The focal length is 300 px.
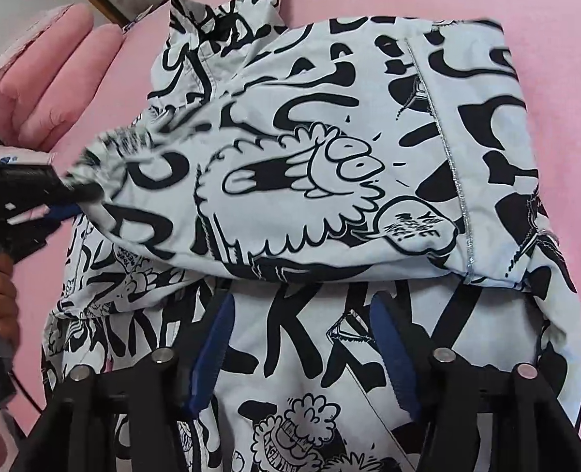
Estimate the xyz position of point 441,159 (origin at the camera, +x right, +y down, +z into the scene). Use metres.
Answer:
(0.102, -0.050, 0.176)

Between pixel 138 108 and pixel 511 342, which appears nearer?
pixel 511 342

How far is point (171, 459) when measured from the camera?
44 millimetres

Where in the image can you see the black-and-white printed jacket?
[316,182]

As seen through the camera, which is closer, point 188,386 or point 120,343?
point 188,386

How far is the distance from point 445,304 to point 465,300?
0.49 inches

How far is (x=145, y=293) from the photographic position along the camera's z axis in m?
0.28

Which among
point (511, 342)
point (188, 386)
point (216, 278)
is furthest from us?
point (216, 278)

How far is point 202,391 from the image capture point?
7.3 cm

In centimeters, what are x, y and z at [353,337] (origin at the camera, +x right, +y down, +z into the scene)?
(4.1, 6.6, 18.1)

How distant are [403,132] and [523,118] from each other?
98 millimetres

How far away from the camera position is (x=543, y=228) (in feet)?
0.41

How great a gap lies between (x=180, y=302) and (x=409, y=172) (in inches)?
8.96

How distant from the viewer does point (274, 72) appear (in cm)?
29.9

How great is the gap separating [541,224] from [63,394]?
0.23m

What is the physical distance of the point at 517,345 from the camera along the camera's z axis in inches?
4.86

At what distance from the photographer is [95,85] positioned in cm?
94.8

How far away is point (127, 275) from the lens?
302 millimetres
